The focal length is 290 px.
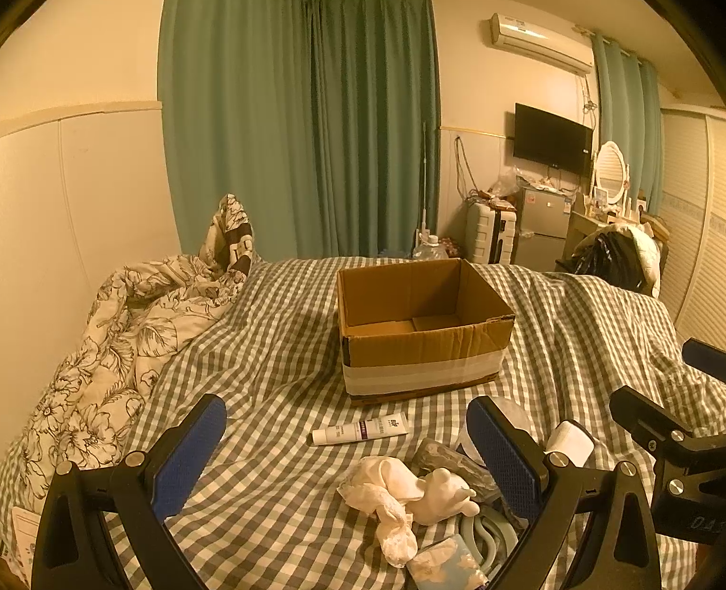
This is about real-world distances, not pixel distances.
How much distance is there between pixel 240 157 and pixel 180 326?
3.001 ft

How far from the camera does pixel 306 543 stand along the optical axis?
163 mm

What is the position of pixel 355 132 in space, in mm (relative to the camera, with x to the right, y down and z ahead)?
(-38, -1253, 1995)

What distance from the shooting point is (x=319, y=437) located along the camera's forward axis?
1.033ft

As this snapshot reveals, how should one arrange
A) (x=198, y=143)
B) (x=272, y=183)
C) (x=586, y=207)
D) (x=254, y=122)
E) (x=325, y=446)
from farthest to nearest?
(x=586, y=207) → (x=272, y=183) → (x=254, y=122) → (x=198, y=143) → (x=325, y=446)

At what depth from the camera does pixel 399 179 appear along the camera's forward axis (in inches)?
85.06

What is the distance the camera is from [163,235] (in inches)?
24.95

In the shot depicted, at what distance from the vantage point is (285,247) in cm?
154.6

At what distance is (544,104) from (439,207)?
1.307 meters

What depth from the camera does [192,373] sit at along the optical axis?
36.8cm

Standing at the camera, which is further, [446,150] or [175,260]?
[446,150]

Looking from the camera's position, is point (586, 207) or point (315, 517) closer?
point (315, 517)

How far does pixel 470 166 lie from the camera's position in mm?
1962

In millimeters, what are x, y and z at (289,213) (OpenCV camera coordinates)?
(-399, -452, 1521)

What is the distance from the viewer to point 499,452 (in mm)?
78

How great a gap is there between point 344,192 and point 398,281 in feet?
6.313

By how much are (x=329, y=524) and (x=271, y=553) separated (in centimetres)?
5.8

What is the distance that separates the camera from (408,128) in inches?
76.98

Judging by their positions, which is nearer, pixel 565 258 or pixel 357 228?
pixel 565 258

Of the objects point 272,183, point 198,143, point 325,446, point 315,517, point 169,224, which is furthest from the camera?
point 272,183

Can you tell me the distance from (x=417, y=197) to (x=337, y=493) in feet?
7.299

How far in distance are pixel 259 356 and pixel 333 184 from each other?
200.8 centimetres

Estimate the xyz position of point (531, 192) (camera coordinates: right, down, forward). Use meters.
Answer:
(1.118, -0.691, 1.614)
